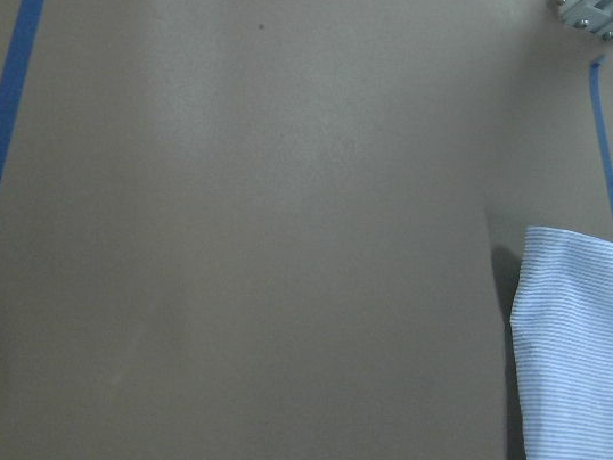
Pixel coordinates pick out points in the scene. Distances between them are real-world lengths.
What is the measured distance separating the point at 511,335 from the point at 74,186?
0.252 metres

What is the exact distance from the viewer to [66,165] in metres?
0.238

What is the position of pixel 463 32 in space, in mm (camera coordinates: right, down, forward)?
(111, -140, 379)

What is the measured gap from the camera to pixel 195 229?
0.254 metres

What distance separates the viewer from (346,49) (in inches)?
12.98

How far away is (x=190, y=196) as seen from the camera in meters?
0.258

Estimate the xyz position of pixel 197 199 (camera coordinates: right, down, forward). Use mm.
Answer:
(-54, -15, 259)

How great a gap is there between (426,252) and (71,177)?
0.193 meters

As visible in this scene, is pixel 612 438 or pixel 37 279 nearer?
pixel 37 279

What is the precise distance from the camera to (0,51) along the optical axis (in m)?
0.241

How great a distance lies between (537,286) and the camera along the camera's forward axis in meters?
0.321

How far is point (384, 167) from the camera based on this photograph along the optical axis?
0.314 meters

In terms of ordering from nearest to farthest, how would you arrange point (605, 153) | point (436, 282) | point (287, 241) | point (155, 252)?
point (155, 252), point (287, 241), point (436, 282), point (605, 153)

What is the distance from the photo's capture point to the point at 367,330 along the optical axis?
0.276 metres

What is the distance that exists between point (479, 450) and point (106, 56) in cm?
28.0

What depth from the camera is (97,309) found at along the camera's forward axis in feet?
0.739

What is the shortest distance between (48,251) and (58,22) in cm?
11.8

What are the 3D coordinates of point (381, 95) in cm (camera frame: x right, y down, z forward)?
(4.6, -8.4, 33.0)

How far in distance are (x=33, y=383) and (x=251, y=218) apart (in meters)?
0.121

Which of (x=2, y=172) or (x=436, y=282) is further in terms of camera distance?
(x=436, y=282)

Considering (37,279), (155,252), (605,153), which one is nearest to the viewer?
(37,279)

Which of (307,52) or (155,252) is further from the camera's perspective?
(307,52)

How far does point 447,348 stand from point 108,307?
7.03 inches
